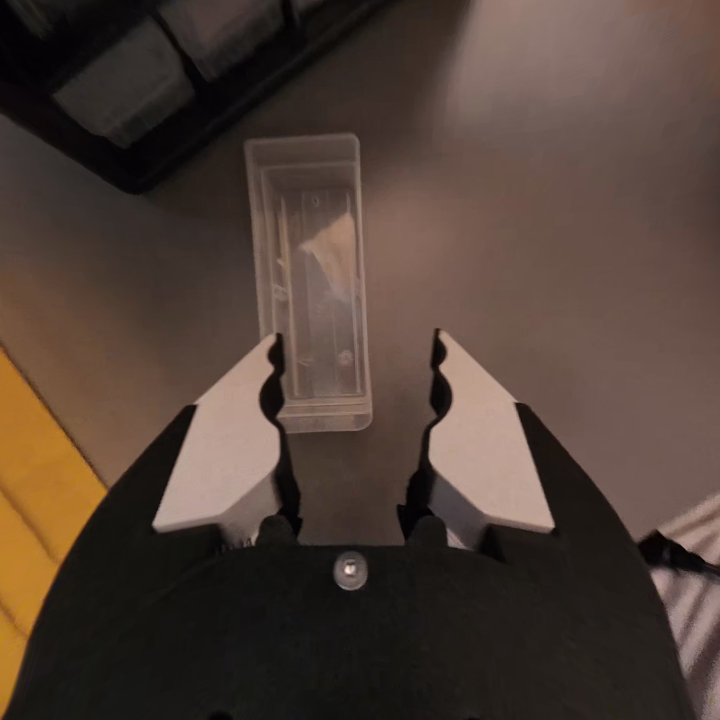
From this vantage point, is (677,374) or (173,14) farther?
(677,374)

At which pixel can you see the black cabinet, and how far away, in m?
(117, 78), 0.135 m

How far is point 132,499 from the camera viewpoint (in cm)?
6.5

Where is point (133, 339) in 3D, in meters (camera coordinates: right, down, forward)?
(-0.147, -0.014, 0.196)

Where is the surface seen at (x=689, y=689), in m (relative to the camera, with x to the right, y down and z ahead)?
(0.233, 0.233, 0.214)

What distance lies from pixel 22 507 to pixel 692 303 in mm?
395

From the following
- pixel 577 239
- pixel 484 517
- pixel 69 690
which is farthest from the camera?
pixel 577 239

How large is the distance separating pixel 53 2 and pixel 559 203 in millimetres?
253

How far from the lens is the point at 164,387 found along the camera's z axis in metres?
0.198

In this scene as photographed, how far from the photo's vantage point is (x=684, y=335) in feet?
0.621

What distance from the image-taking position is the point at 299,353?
7.63 inches

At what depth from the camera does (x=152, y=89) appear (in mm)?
142

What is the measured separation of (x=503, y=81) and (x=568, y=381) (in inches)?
7.43

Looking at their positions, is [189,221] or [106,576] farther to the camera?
[189,221]

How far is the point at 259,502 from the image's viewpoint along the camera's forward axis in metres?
0.069

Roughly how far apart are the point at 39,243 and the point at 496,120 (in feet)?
0.977

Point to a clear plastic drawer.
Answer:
[311,280]

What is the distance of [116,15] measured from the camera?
12.3 cm

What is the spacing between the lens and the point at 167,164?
176mm
